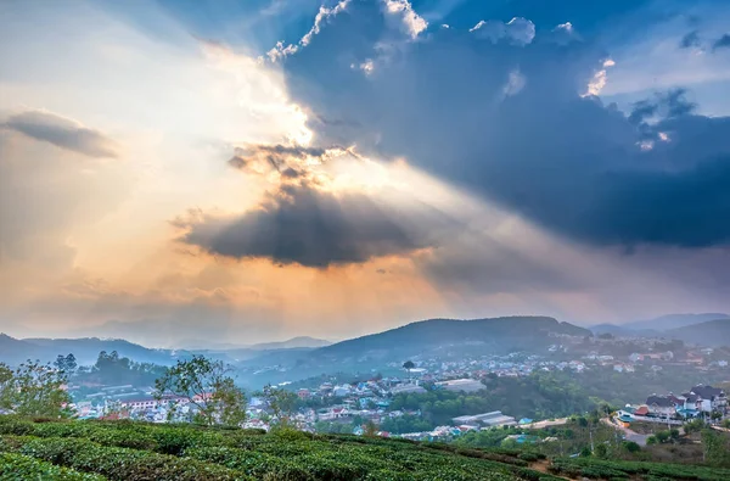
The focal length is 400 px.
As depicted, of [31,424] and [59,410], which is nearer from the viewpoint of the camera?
[31,424]

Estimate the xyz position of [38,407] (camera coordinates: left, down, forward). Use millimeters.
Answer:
(32032, 16344, 39375)

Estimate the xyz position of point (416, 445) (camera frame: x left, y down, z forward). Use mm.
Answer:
(-3734, 14761, 29000)

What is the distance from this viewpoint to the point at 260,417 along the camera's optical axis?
4831cm

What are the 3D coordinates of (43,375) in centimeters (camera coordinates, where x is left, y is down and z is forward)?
(3398, 1426, 4241)

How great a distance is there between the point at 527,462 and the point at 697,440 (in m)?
52.6

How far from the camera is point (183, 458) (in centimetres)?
1128

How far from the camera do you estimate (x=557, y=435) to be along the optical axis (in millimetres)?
68375

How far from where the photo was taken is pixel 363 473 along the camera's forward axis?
12305 mm

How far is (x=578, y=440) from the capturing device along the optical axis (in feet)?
204

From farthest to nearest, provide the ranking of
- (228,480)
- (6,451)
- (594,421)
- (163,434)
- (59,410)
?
1. (594,421)
2. (59,410)
3. (163,434)
4. (6,451)
5. (228,480)

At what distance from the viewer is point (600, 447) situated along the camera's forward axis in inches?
1906

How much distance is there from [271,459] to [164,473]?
332 centimetres

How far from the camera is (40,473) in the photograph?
7973 mm

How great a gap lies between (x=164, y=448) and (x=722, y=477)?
112ft

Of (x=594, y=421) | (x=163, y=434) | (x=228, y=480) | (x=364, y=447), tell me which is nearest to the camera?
(x=228, y=480)

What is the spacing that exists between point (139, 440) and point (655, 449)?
200 ft

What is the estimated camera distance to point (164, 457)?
10.8m

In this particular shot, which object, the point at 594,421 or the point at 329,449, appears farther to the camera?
the point at 594,421

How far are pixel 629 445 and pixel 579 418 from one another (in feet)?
108

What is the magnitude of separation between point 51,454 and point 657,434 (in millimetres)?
78761

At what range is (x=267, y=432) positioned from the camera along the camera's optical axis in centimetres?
2298

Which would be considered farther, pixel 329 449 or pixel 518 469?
pixel 518 469
